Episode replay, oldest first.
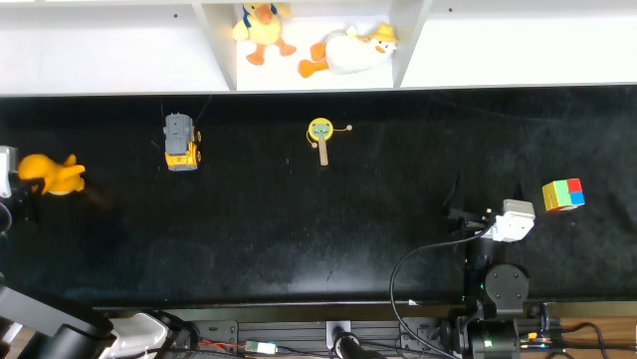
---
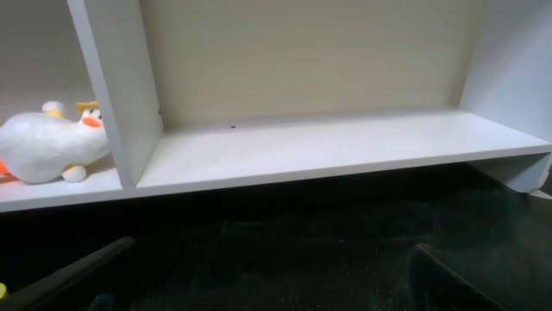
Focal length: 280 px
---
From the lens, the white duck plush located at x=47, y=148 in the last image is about 28 centimetres away.
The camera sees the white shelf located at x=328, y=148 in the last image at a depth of 37 centimetres.
